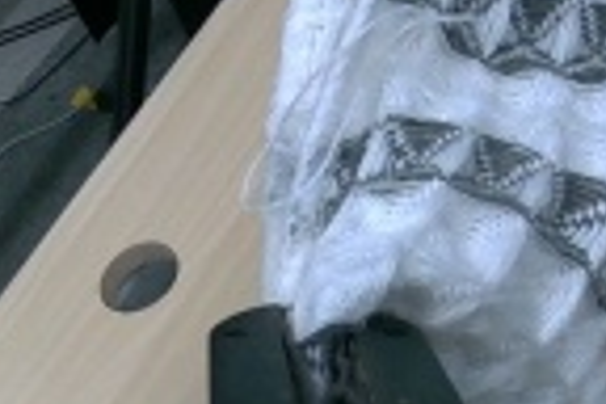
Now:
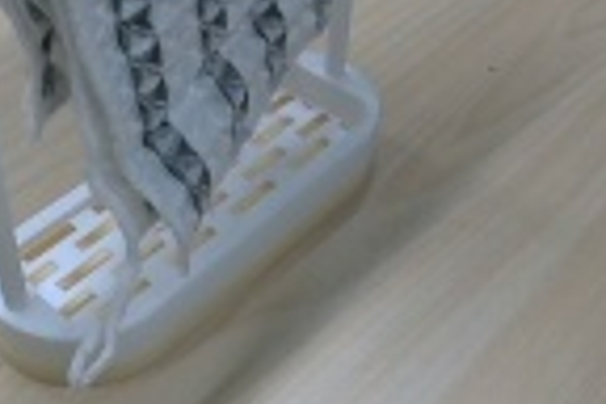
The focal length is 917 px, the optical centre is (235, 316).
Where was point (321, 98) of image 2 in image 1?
hidden
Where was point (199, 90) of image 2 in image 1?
out of view
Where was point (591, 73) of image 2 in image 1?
out of view
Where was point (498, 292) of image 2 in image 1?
out of view
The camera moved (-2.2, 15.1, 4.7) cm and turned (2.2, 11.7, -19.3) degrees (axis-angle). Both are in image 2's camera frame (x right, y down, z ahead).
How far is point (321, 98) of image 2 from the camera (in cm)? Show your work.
In image 1: hidden, so can't triangulate
Depth ≈ 34.9 cm
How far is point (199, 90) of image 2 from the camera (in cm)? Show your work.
In image 1: out of view, so can't triangulate
Depth ≈ 24.3 cm
